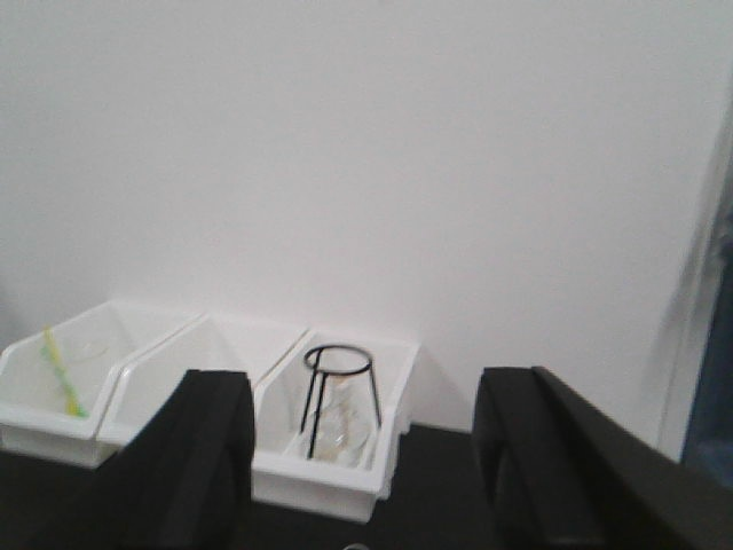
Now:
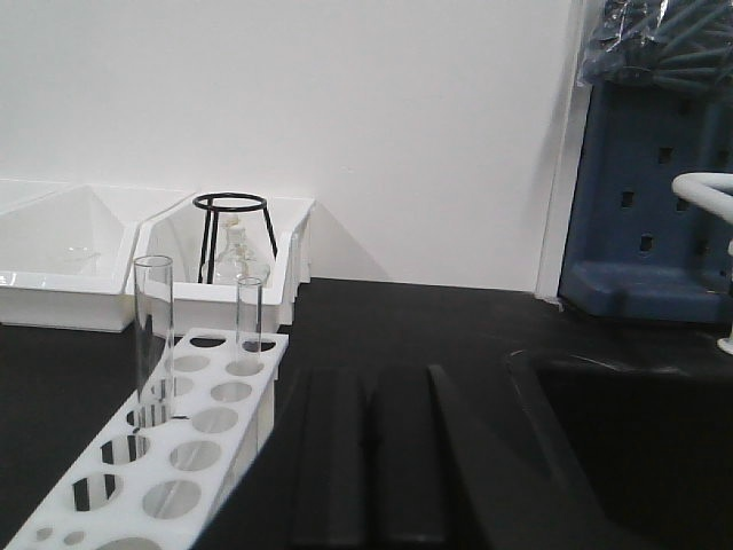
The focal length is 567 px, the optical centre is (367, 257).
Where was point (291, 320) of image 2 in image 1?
[388, 494]
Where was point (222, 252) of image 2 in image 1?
[326, 407]
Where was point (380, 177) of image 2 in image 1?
[487, 329]
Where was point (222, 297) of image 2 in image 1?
[325, 477]
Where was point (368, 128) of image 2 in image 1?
[476, 282]
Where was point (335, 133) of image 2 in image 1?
[442, 284]
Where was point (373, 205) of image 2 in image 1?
[478, 356]
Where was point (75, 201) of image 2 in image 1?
[196, 337]
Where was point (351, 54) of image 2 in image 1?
[462, 212]
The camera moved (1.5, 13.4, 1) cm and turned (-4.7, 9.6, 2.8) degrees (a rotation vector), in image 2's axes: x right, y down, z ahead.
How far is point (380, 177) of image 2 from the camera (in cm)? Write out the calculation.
In image 1: (487, 329)
Lens distortion: small
With the camera's turn undone = (487, 329) rotated by (4.7, -9.6, -2.8) degrees = (392, 278)
Parallax in y = 278 - 177 = 101 px
Pixels from centre = 278 - 257 = 21 px
Depth = (focal length · move down - pixels from centre · move ahead) / parallax = (567 · 13.4 - 21 · 1) / 101 = (7597.8 - 21) / 101 = 7576.8 / 101 = 75.0 cm
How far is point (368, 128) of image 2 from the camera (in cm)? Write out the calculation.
In image 1: (476, 282)
Lens distortion: small
With the camera's turn undone = (476, 282) rotated by (4.7, -9.6, -2.8) degrees = (380, 232)
Parallax in y = 232 - 128 = 104 px
Pixels from centre = 232 - 257 = -25 px
Depth = (focal length · move down - pixels from centre · move ahead) / parallax = (567 · 13.4 - (-25) · 1) / 104 = (7597.8 - (-25)) / 104 = 7622.8 / 104 = 73.3 cm
